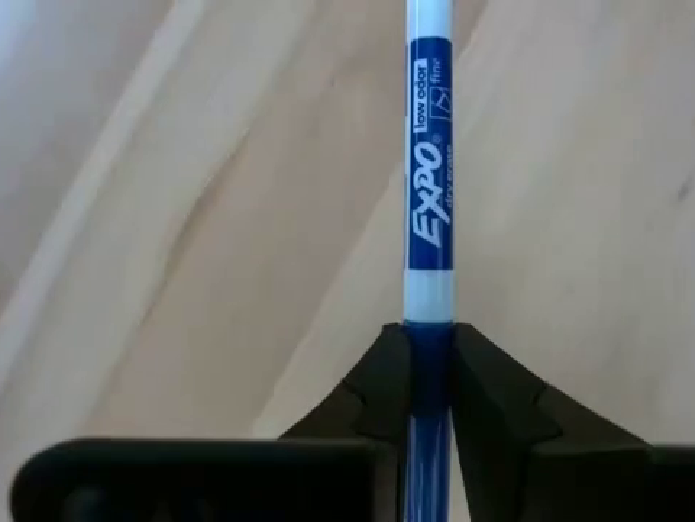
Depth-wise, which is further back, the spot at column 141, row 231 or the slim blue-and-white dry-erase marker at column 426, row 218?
It would be the spot at column 141, row 231.

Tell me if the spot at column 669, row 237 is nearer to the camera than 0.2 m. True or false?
True.

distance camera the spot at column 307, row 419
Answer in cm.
The spot at column 307, row 419 sits about 6.4 cm away.

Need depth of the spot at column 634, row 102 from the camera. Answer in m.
That's 0.130 m.

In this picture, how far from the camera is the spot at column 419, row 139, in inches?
Looks like 4.0 in.

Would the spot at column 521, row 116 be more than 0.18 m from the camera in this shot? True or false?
False.

